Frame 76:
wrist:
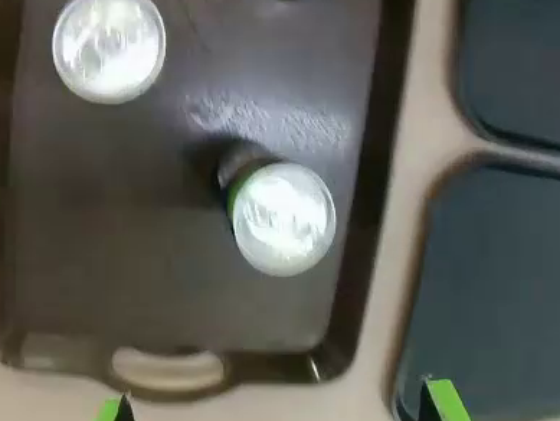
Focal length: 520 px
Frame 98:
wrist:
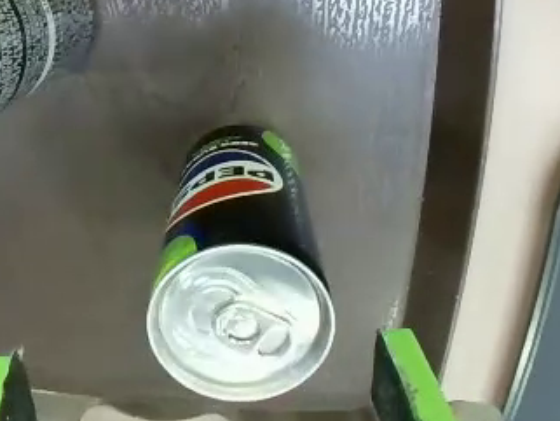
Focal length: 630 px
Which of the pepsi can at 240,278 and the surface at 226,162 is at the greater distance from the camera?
the surface at 226,162
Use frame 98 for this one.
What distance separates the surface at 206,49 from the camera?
approximately 25.8 cm
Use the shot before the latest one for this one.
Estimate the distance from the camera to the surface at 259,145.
approximately 36.7 cm
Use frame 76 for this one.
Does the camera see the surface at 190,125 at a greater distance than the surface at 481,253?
no
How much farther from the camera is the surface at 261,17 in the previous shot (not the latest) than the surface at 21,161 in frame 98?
7.2 cm
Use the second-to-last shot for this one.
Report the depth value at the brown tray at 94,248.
approximately 35.7 cm
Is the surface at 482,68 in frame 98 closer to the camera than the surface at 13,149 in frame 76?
yes
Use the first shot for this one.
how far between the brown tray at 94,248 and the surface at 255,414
approximately 19.4 cm
